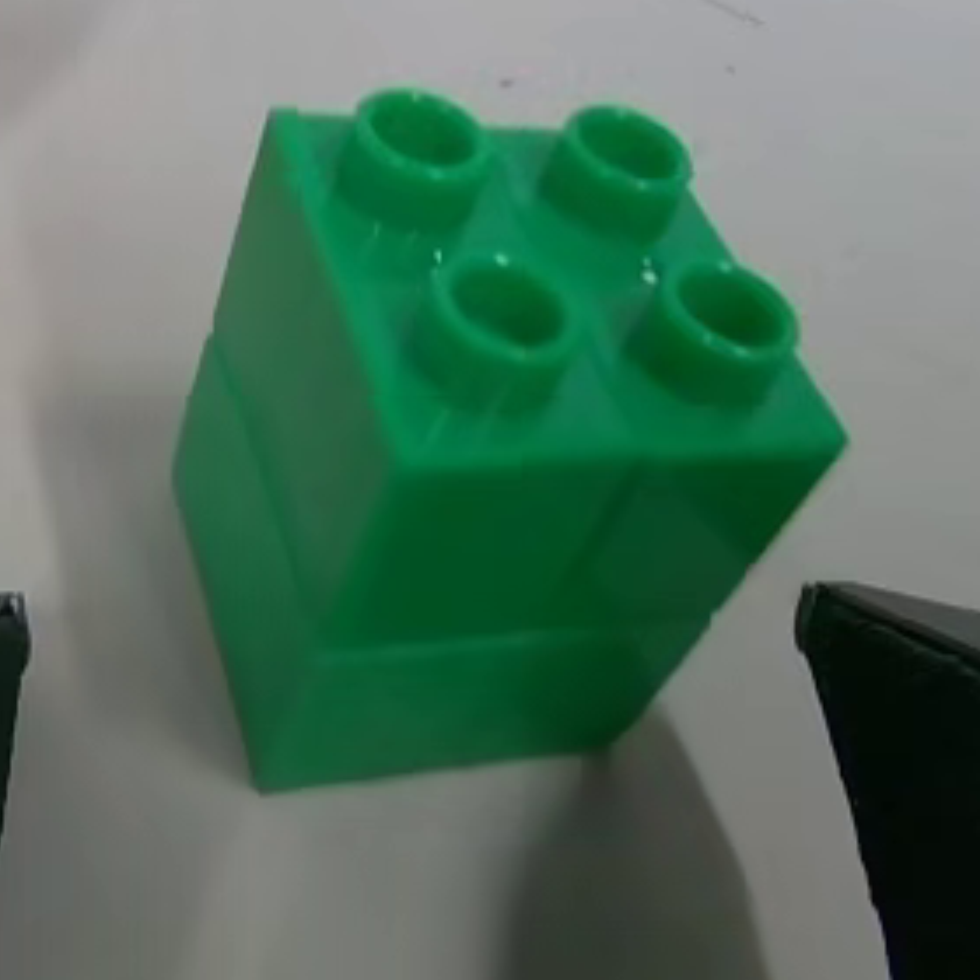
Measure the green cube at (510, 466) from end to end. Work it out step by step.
Actual size: about 4.8 cm
Edge pixels: (466, 114), (547, 753)
Apparent size = sqrt((547 - 466)^2 + (753 - 114)^2) = 644 px
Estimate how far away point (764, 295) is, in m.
0.09
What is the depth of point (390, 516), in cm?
7.9
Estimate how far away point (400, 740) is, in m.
0.10
